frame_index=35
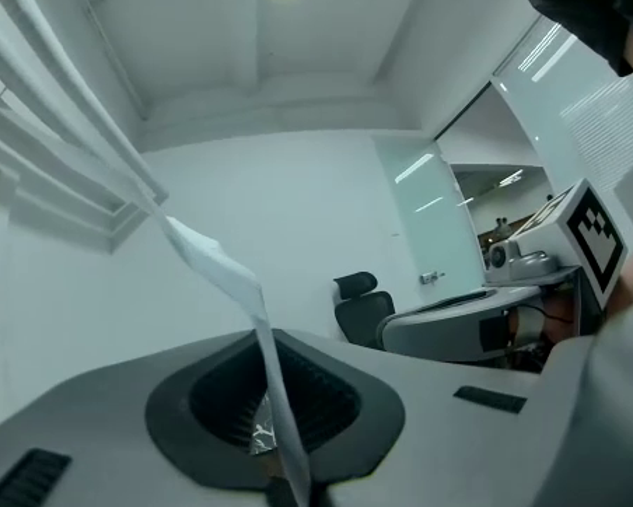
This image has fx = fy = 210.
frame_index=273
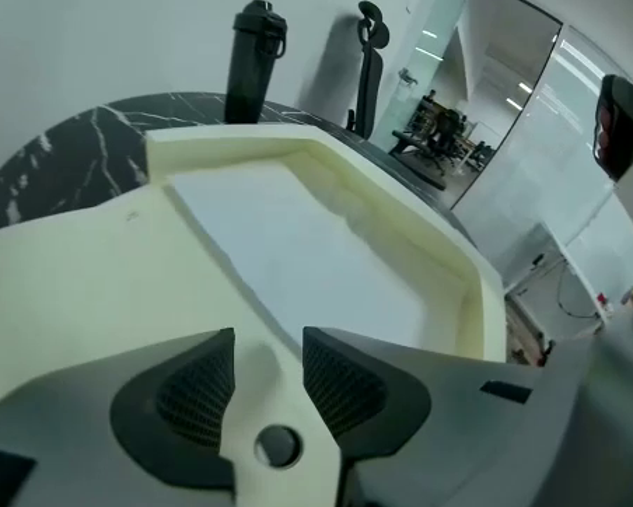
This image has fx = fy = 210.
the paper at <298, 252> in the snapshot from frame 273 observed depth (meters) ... 0.2
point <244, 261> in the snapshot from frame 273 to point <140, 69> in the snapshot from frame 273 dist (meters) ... 0.7
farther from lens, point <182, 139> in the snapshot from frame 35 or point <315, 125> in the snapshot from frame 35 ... point <315, 125> in the snapshot from frame 35
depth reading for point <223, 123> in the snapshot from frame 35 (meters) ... 1.8
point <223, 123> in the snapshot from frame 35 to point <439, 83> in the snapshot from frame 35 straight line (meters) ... 2.4
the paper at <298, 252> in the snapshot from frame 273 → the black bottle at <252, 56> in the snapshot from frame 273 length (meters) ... 0.3
